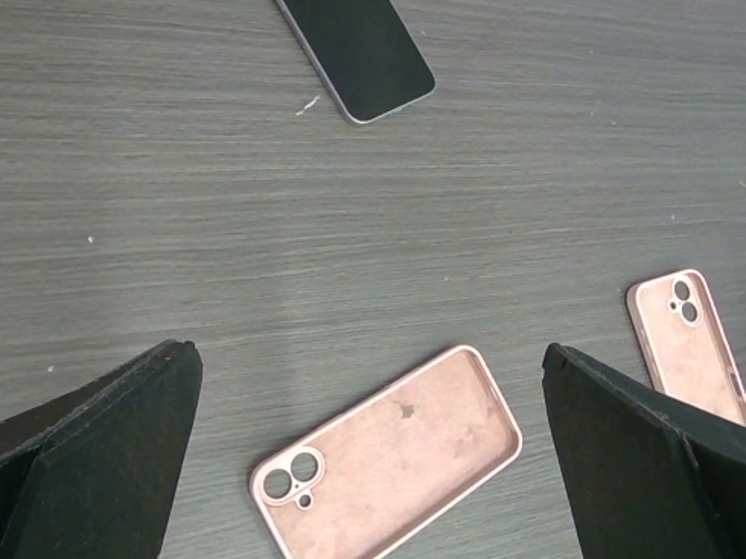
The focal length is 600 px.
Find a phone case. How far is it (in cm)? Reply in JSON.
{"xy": [404, 456], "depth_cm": 36.5}
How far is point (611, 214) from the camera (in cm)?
46.6
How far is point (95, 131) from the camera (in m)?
0.343
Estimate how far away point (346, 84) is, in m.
0.399
